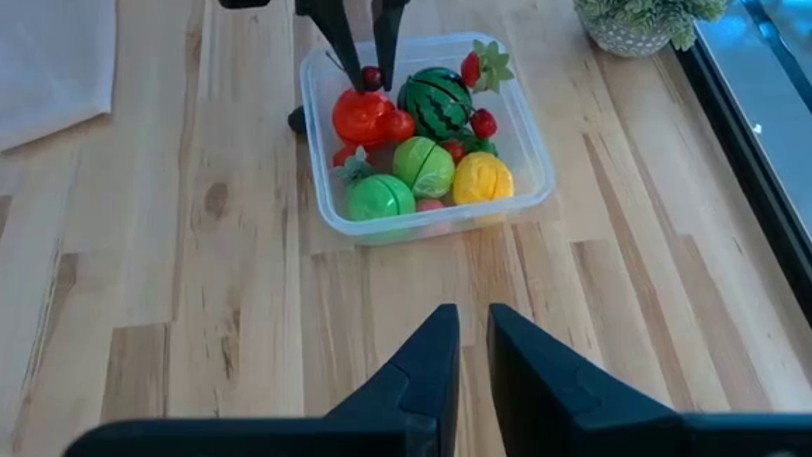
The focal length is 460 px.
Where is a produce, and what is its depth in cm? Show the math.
Position in the image: (485, 184)
Edge pixels: (455, 177), (512, 177)
Apparent size = 512 - 455 = 57 px
Actual size ≈ 4.7 cm
Depth = focal length * actual size / apparent size = 460 * 4.7 / 57 = 37.9 cm
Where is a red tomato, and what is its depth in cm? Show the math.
Position in the image: (360, 108)
Edge pixels: (333, 114), (381, 119)
Apparent size = sqrt((381 - 333)^2 + (119 - 114)^2) = 48 px
Actual size ≈ 4.4 cm
Depth = focal length * actual size / apparent size = 460 * 4.4 / 48 = 42.2 cm
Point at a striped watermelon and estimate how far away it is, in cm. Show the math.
Position in the image: (434, 96)
Edge pixels: (417, 73), (457, 133)
Apparent size = sqrt((457 - 417)^2 + (133 - 73)^2) = 72 px
Actual size ≈ 6.2 cm
Depth = focal length * actual size / apparent size = 460 * 6.2 / 72 = 39.6 cm
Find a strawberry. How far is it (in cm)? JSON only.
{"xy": [485, 128], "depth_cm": 40.0}
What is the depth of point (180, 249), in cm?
37.3
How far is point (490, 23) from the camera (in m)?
0.529
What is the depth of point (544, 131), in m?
0.462
